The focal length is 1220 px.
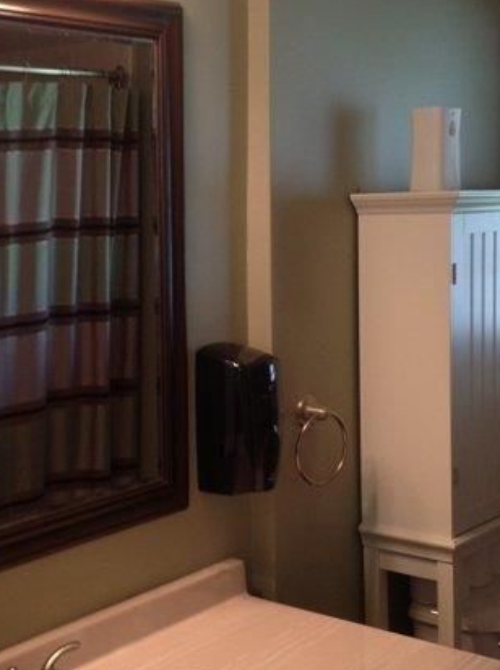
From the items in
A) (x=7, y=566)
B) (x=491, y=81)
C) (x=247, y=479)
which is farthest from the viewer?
(x=491, y=81)

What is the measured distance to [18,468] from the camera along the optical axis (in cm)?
174

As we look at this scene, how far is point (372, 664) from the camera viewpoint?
5.93 ft

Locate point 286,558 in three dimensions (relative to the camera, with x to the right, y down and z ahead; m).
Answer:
(0.07, 0.40, 2.18)

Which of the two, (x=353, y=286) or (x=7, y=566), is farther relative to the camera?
(x=353, y=286)

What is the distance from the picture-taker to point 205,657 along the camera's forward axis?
1841mm

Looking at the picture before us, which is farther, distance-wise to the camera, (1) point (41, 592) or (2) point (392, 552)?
(2) point (392, 552)

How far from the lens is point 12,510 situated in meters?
1.73

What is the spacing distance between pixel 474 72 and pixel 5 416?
4.71ft

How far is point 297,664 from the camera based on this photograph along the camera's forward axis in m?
1.81

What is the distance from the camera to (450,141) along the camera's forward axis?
2.26 metres

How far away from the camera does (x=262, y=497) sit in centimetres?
217

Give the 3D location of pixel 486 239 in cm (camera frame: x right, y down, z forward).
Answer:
(44, -18, 228)

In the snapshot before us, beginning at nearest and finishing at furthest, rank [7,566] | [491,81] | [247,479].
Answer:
[7,566]
[247,479]
[491,81]

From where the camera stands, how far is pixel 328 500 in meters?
2.28

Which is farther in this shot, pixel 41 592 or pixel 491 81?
pixel 491 81

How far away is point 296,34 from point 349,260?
430 mm

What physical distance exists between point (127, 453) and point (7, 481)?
257mm

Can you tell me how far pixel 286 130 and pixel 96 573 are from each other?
32.1 inches

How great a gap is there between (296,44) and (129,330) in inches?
23.8

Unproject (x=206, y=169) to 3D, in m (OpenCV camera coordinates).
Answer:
(-0.07, -0.27, 2.03)

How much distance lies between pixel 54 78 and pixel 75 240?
0.24 metres

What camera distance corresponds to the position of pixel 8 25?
1.65m
